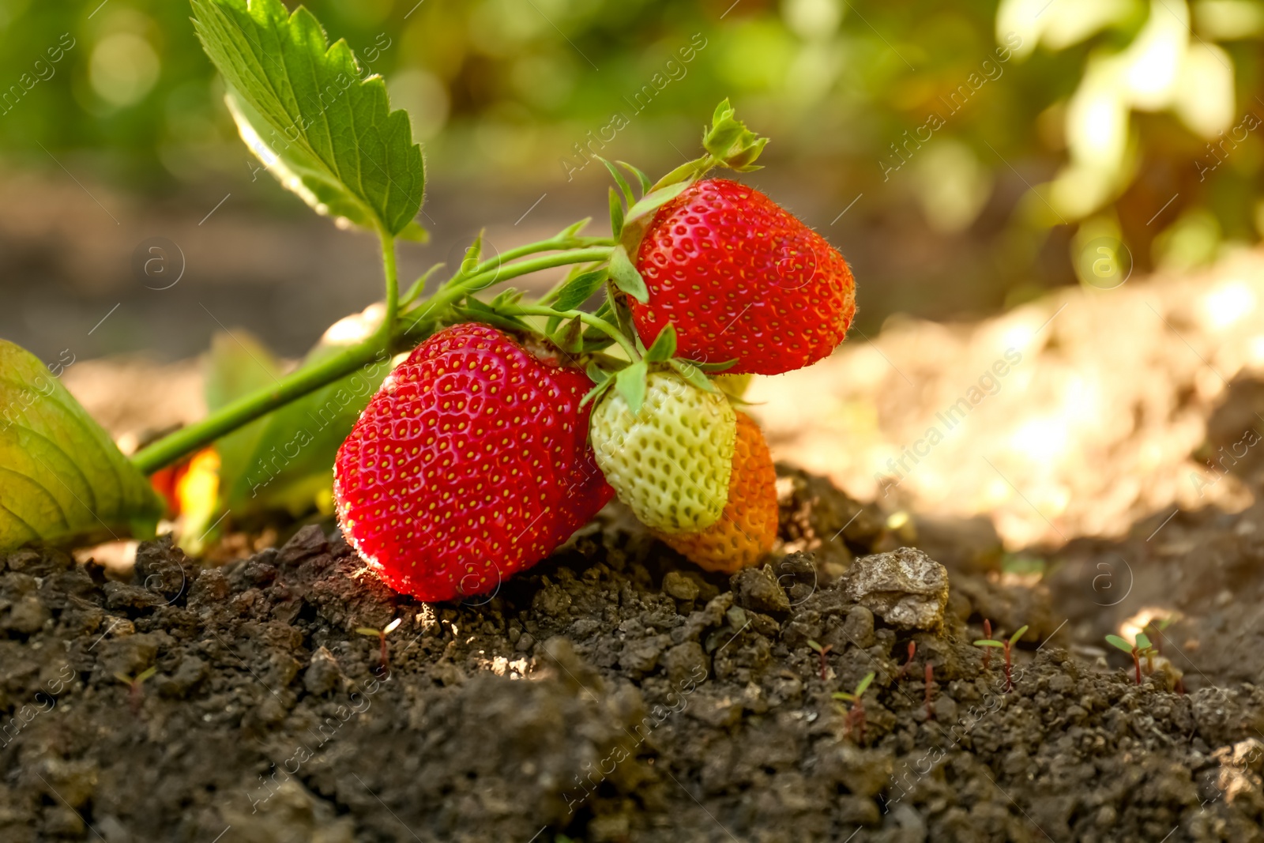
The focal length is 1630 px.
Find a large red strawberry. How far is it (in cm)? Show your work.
Location: (468, 465)
Endpoints: (374, 569), (559, 366)
Apparent span = √((559 - 374)² + (569 - 366)²) = 275 px
True span ≈ 3.8 cm
Distance = focal length × true span / apparent span = 1630 × 3.8 / 275 = 22.5 cm
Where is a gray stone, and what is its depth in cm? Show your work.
Location: (900, 588)
Endpoints: (847, 571), (947, 603)
Apparent span = √((947 - 847)² + (603 - 571)²) = 105 px
True span ≈ 1.5 cm
Distance = focal length × true span / apparent span = 1630 × 1.5 / 105 = 23.3 cm
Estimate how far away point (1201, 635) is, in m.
0.25
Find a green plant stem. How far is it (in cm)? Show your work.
Location: (351, 355)
Endpoints: (136, 465), (594, 238)
Apparent span = √((594 - 136)² + (465 - 238)²) = 511 px
True span ≈ 8.1 cm
Distance = focal length × true span / apparent span = 1630 × 8.1 / 511 = 25.8 cm
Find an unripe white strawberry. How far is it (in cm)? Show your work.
Location: (667, 453)
Endpoints: (648, 378), (701, 528)
Apparent span = √((701 - 648)² + (528 - 378)²) = 159 px
True span ≈ 2.2 cm
Distance = focal length × true span / apparent span = 1630 × 2.2 / 159 = 22.6 cm
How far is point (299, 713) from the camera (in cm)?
21.2
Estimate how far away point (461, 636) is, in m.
0.23
